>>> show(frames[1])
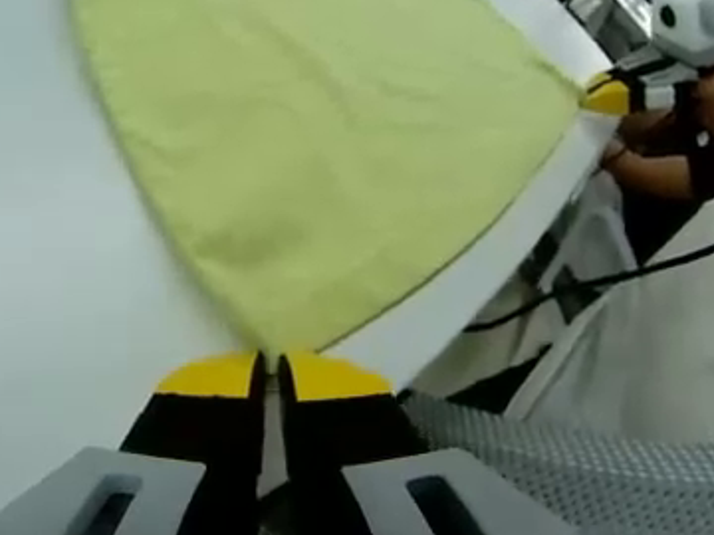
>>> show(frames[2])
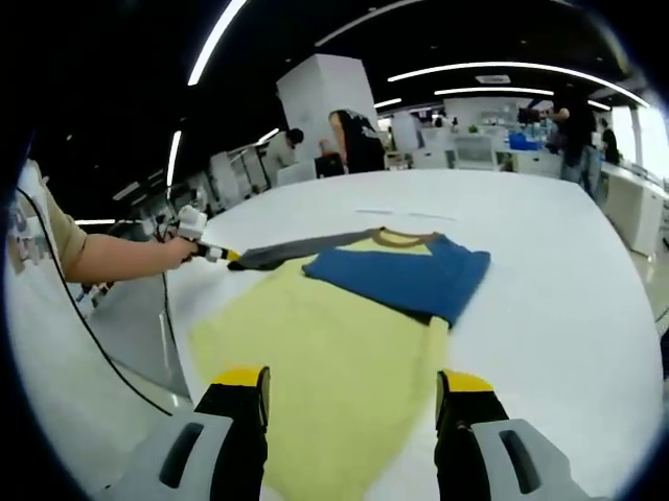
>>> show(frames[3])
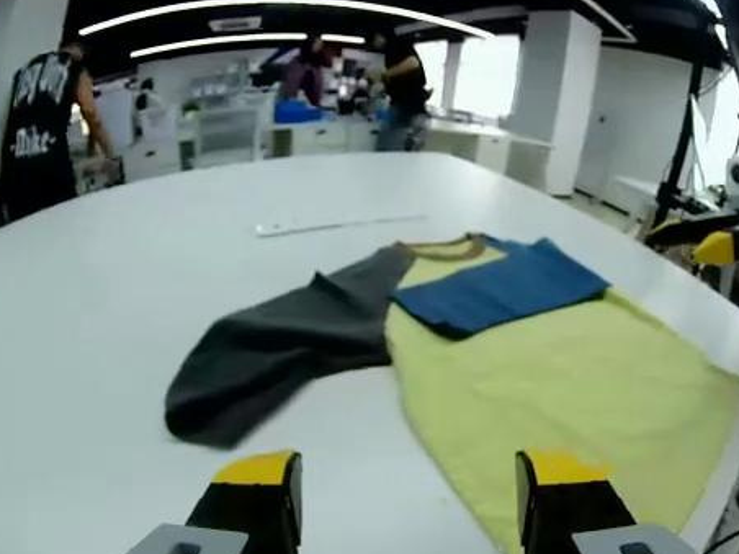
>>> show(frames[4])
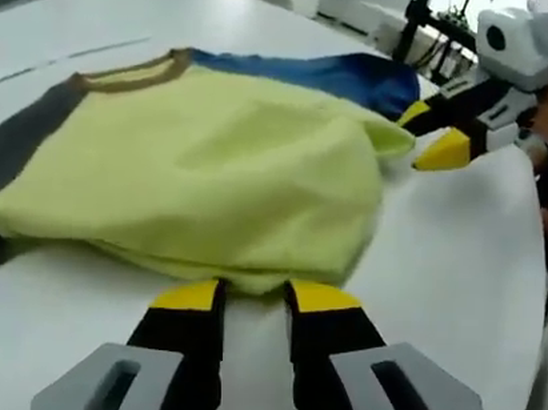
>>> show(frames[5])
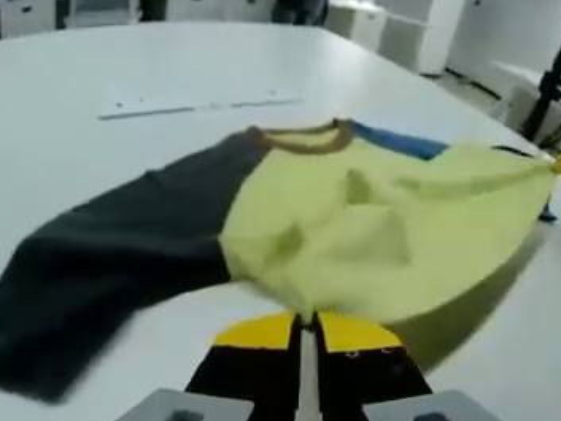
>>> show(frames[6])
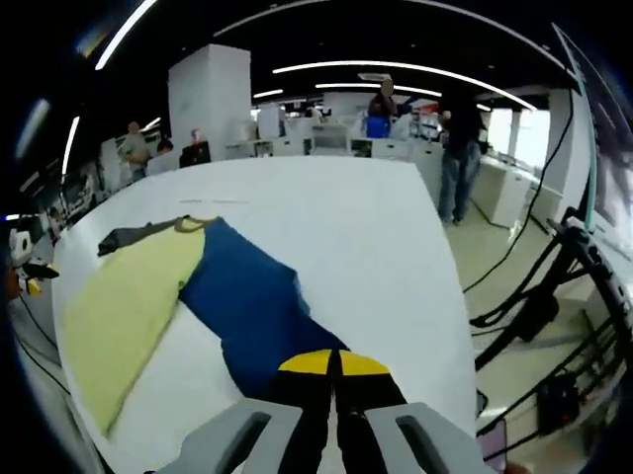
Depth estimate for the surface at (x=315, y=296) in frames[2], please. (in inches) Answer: 12.6 in
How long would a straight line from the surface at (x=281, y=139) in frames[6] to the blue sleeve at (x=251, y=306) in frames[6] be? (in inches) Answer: 94.7 in
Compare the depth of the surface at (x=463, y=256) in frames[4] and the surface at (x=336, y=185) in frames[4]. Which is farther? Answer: The surface at (x=463, y=256) in frames[4]
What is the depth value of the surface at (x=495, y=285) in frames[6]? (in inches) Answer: 47.8 in
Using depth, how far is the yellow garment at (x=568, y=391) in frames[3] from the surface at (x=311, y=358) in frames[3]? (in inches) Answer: 8.2 in
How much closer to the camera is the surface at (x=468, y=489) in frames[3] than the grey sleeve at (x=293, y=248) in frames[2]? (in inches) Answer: 12.8 in
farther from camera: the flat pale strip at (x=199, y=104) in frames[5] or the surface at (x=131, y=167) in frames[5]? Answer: The flat pale strip at (x=199, y=104) in frames[5]
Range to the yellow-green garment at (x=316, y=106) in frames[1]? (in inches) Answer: 7.2 in
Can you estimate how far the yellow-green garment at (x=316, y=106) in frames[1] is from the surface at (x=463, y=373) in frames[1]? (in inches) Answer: 34.6 in
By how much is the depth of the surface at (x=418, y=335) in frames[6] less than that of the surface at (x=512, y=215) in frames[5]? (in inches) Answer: 3.1 in
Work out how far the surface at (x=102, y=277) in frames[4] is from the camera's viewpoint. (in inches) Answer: 4.6 in
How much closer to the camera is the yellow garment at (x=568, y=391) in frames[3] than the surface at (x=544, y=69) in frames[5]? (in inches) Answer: 112.2 in
